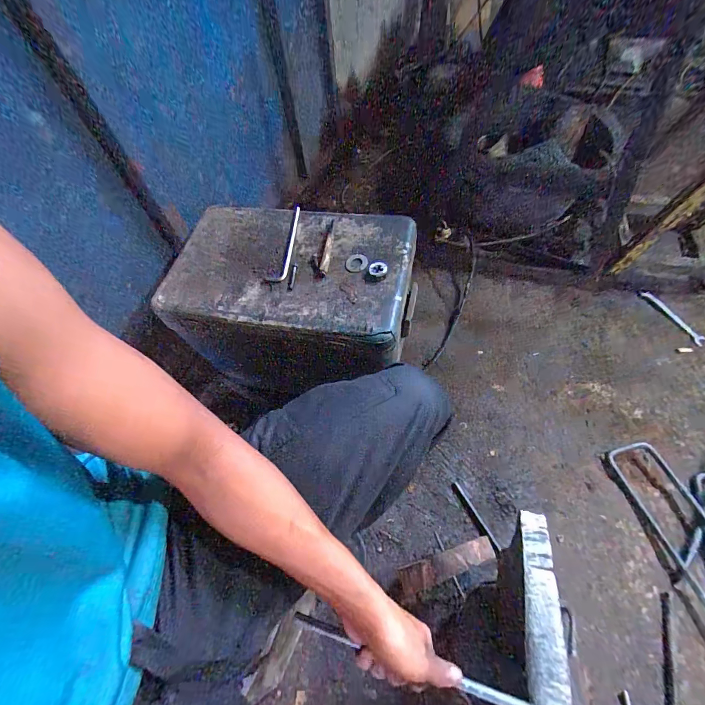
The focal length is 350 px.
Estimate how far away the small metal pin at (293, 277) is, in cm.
67.9
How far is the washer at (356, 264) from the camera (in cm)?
68.3
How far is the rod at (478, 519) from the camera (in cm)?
78.5
